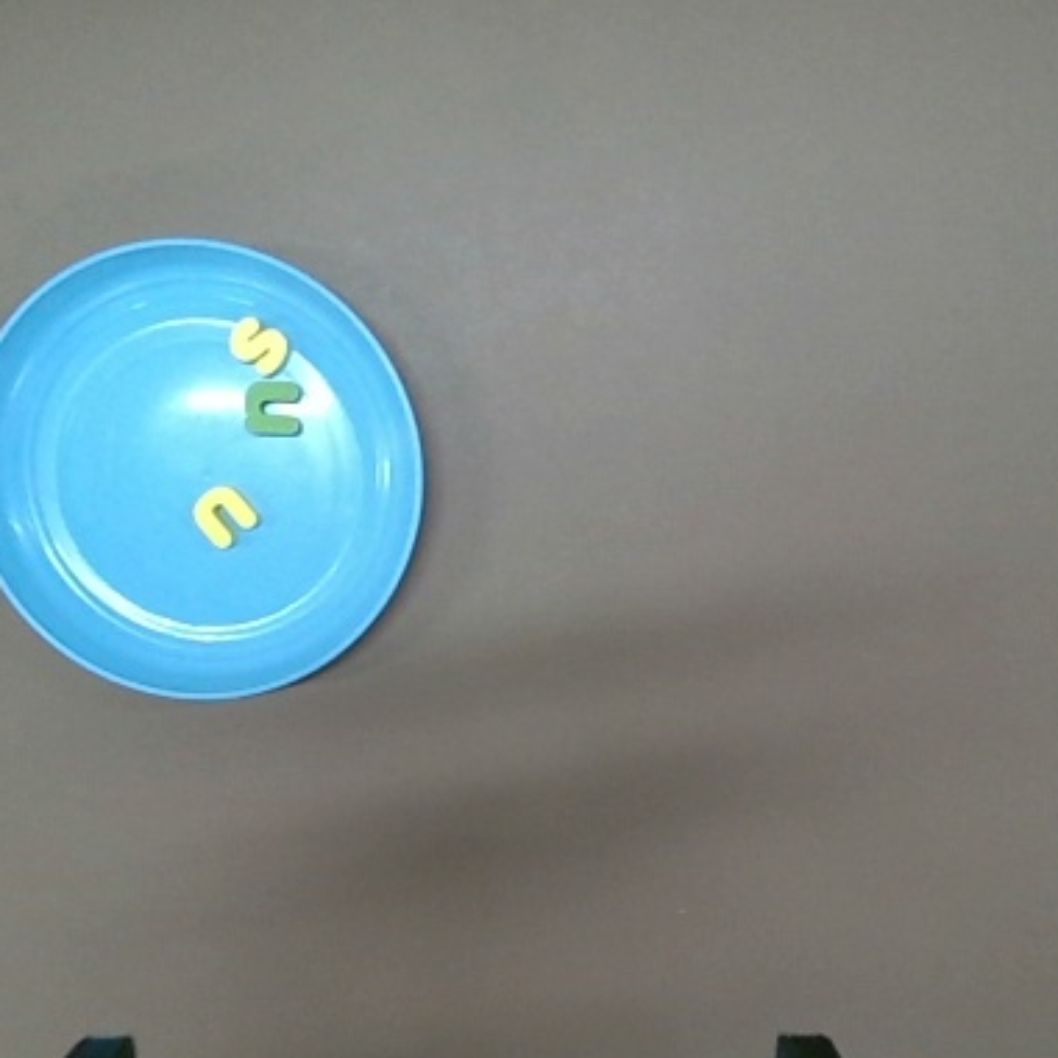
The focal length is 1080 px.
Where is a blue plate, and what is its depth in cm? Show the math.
Location: (104, 527)
Edges: (193, 240), (193, 700)
Span in pixels = 700 − 240 = 460 px
Real span ≈ 20.0 cm
Depth = focal length × real span / span in pixels = 1080 × 20.0 / 460 = 47.0 cm
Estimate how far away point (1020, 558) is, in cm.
50.9
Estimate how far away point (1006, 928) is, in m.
0.544
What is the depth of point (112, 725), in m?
0.510
